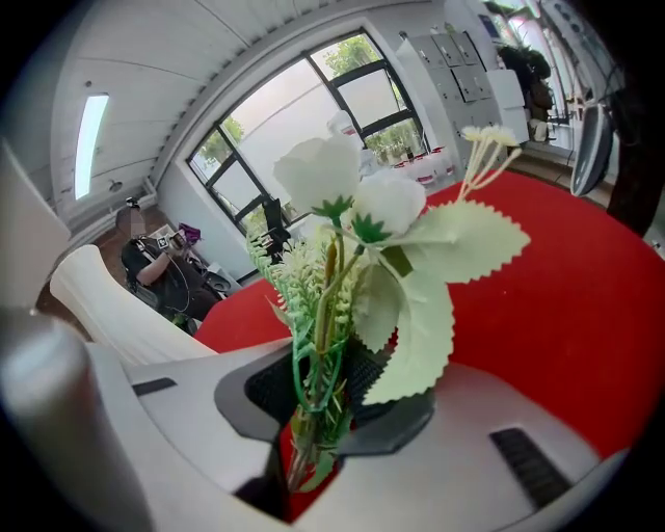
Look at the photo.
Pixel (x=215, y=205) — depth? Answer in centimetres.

245.2 centimetres

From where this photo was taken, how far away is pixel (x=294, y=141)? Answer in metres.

2.042 metres

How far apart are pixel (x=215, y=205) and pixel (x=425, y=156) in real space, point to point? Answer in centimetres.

345.3 centimetres

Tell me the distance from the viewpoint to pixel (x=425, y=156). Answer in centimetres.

159.5 centimetres

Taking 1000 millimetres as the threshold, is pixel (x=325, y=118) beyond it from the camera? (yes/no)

Yes

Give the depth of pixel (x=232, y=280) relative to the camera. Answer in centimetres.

279.8 centimetres

